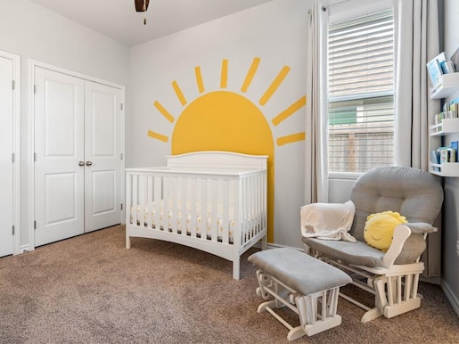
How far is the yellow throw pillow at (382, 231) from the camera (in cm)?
178.8
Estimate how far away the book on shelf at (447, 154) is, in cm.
166.9
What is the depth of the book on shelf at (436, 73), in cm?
174.9
